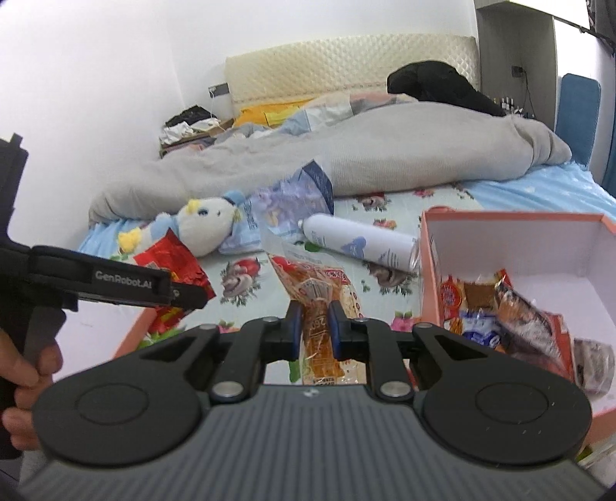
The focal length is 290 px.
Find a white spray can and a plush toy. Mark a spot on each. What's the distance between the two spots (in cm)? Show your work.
White spray can: at (385, 247), depth ≈ 43.2 cm
Plush toy: at (202, 223), depth ≈ 50.8 cm
Offset across the image ≈ 32.2 cm
Depth offset = 50.8 - 43.2 = 7.6 cm
Total distance = sqrt(offset across the image^2 + depth offset^2) = sqrt(32.2^2 + 7.6^2) = 33.1 cm
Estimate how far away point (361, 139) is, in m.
0.787
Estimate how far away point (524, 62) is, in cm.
133.3
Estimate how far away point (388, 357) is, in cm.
7.1
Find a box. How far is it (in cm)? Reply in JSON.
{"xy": [554, 246], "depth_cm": 33.0}
